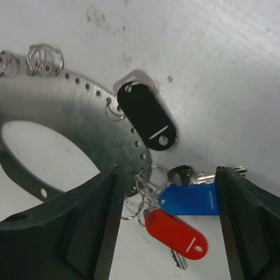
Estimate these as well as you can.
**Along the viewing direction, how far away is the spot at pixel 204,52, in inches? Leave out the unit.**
5.8

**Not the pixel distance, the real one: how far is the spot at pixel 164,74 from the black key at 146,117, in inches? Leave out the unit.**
1.1

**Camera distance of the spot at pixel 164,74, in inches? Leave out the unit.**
6.3

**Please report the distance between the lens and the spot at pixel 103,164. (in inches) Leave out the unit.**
7.8

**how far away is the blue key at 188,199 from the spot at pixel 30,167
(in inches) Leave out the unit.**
5.8

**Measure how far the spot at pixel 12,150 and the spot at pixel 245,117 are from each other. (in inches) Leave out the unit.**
8.0

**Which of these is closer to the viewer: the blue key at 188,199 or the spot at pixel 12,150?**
blue key at 188,199

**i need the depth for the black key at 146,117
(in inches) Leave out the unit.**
6.4

